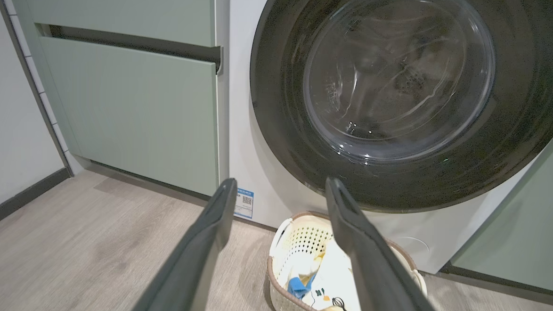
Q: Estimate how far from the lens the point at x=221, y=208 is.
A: 8.6 centimetres.
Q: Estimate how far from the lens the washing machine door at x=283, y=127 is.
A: 46.0 centimetres.
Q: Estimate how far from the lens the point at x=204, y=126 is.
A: 56.0 centimetres.
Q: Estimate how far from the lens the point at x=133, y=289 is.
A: 55.8 centimetres.
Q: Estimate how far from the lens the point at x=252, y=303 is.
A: 53.9 centimetres.
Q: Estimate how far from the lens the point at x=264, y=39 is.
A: 37.2 centimetres.
